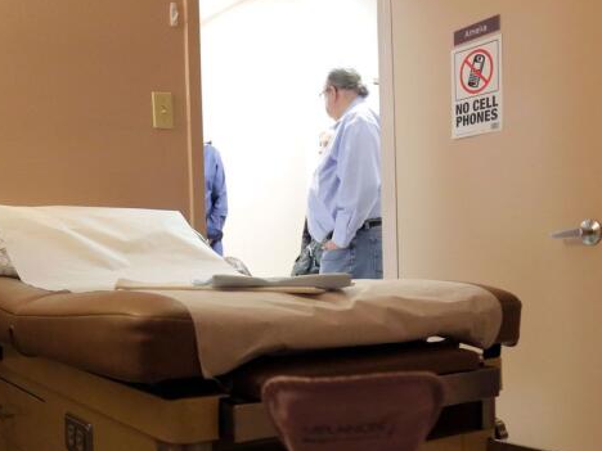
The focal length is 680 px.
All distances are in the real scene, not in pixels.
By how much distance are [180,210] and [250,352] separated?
4.21 ft

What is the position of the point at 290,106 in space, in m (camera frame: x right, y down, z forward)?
(-0.10, -0.75, 4.45)

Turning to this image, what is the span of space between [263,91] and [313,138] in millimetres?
500

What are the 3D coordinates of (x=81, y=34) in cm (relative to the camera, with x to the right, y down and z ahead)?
(-61, -53, 184)

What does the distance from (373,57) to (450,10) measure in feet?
8.15

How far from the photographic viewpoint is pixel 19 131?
67.2 inches

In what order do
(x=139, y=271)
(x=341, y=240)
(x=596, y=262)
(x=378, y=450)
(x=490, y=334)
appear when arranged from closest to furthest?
(x=378, y=450), (x=490, y=334), (x=139, y=271), (x=596, y=262), (x=341, y=240)

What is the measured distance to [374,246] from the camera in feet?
9.94

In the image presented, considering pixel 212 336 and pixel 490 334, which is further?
pixel 490 334

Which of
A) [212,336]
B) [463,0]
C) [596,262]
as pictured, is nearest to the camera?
[212,336]

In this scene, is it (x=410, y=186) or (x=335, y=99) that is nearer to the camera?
(x=410, y=186)

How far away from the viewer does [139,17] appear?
6.39 feet

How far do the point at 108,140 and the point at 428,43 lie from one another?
1.15m

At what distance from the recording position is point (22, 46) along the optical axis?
1.73 meters

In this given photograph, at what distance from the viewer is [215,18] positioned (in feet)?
16.2

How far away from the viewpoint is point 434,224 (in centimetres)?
240

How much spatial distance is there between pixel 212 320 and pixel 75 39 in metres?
1.34

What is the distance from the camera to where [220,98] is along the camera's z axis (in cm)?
476

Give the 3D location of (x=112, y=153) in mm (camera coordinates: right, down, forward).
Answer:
(-536, -205, 1874)

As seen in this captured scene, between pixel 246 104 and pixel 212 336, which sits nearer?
pixel 212 336

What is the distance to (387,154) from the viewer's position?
103 inches

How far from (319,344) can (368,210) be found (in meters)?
2.17

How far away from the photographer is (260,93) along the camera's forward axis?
4595 mm
